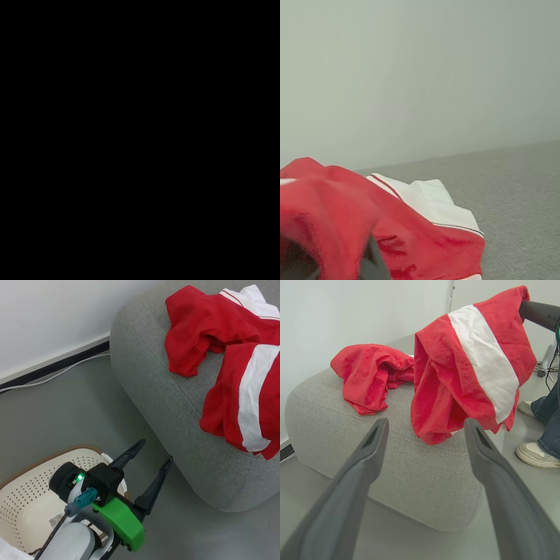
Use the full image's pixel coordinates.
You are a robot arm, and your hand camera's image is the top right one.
**Question:** Quick one: depth of point (284, 58)? Tell me briefly.
**Answer:** Roughly 579 mm from the viewpoint.

**Question:** Give me the range from the camera to point (524, 38). Tell me briefly.
**Answer:** Looks like 771 mm.

**Question:** Depth reading at point (392, 5)? Answer in a sentence.
**Answer:** I'd estimate 627 mm.

**Question:** How much farther into the scene does point (378, 83) lie than point (546, 235)? Answer in a sentence.
**Answer:** Point (378, 83) is 332 mm farther back.

**Question:** is point (318, 145) closer than 840 mm to the camera
Answer yes or no.
**Answer:** yes

**Question:** how far away is point (362, 140) from the camera in this shot
Answer in a sentence.
**Answer:** That's 701 mm.

**Question:** Say how far point (284, 58) is from point (318, 145). Answer in a sentence.
**Answer:** I get 170 mm.

**Question:** Any idea how far point (524, 38) is from point (546, 235)? Tell me briefly.
**Answer:** Best guess: 514 mm.

